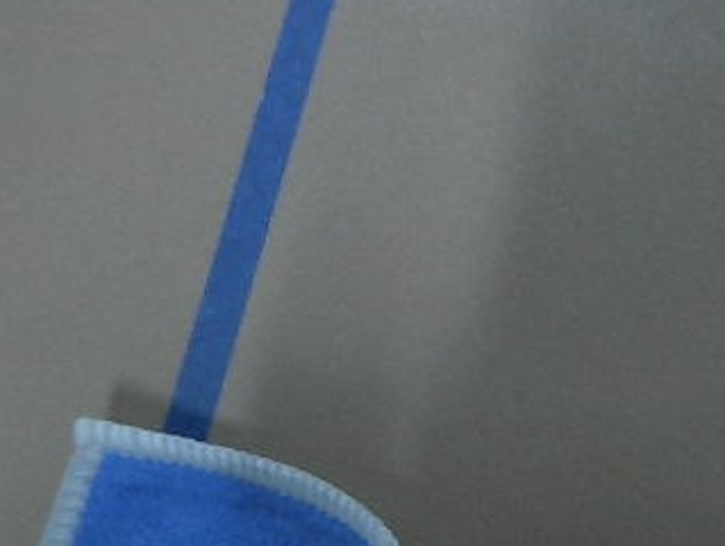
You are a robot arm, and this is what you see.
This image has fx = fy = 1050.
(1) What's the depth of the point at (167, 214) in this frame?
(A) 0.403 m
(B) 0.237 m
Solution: B
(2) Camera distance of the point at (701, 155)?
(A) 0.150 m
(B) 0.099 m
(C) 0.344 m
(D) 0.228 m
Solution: D
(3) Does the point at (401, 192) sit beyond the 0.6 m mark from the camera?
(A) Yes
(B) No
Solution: B
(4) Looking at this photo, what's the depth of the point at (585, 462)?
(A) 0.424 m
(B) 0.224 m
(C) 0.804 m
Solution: B
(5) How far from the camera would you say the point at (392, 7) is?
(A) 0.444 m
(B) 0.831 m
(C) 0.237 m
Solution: C
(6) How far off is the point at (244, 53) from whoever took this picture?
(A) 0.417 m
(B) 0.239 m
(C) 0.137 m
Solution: B
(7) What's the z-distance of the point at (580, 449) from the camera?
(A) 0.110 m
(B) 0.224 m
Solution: B
